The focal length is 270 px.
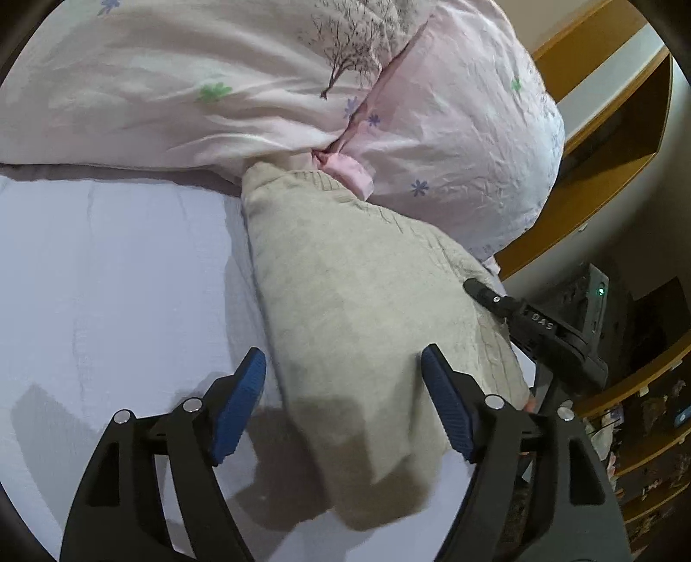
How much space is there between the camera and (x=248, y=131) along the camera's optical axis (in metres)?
0.165

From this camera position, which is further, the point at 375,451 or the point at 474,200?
the point at 474,200

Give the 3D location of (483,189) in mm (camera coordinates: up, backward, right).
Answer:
(121, -302, 184)

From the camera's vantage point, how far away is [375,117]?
0.818 feet

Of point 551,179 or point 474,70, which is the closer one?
point 474,70

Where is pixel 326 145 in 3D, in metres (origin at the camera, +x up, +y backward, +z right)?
(0.129, -0.228, -0.017)

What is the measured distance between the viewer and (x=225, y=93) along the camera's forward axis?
13.1cm

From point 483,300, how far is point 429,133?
176mm

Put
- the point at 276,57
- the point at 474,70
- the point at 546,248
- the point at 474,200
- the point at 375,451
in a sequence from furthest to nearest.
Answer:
the point at 546,248 → the point at 474,200 → the point at 474,70 → the point at 276,57 → the point at 375,451

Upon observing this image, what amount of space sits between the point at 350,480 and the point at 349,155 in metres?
0.275

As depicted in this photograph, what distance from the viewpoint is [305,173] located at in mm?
200

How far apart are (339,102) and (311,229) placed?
0.442 ft

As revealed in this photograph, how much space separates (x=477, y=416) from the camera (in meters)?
0.072

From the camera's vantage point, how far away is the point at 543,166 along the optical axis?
1.018 ft

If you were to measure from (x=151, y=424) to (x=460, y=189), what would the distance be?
13.88 inches

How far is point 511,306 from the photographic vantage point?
208mm

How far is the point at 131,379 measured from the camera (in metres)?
0.094
